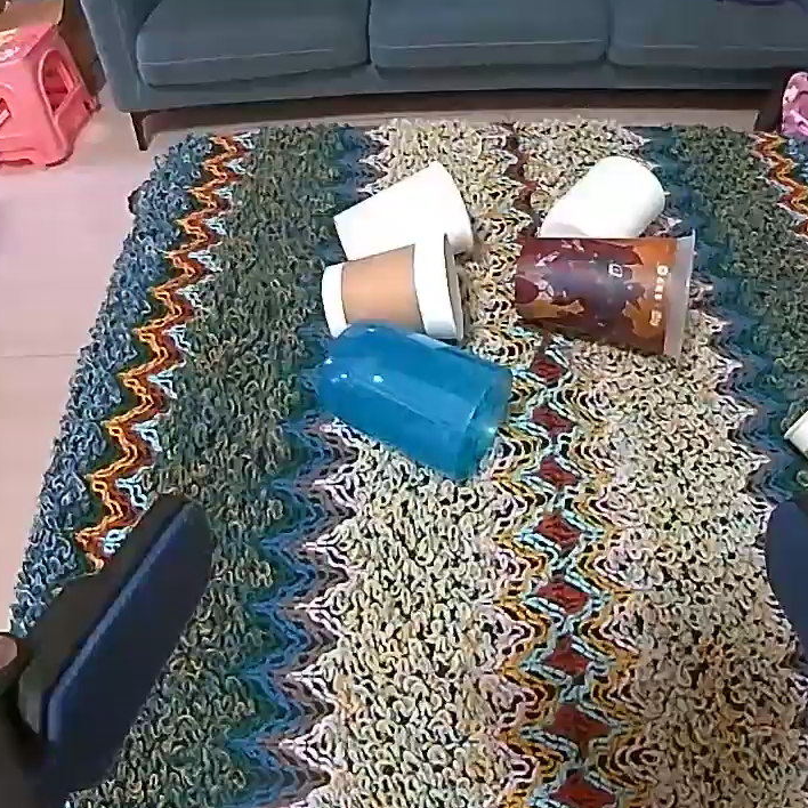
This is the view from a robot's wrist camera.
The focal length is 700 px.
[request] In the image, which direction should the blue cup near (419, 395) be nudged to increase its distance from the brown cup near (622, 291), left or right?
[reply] left
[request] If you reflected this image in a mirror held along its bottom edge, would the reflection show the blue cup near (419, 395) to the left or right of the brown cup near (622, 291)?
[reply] left
